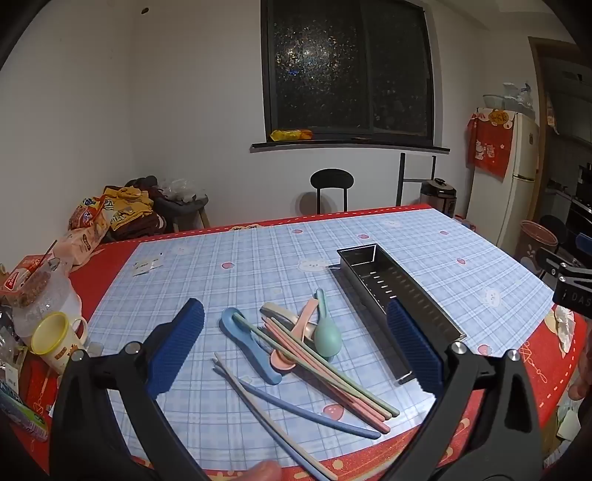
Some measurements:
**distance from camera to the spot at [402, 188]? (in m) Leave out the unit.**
1.578

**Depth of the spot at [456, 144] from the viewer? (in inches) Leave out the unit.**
59.4

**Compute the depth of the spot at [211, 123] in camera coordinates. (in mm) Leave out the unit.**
1139

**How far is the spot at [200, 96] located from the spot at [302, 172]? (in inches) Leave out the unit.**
31.5

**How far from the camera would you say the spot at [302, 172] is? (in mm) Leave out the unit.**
1387

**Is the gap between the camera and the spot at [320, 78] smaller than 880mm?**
No.

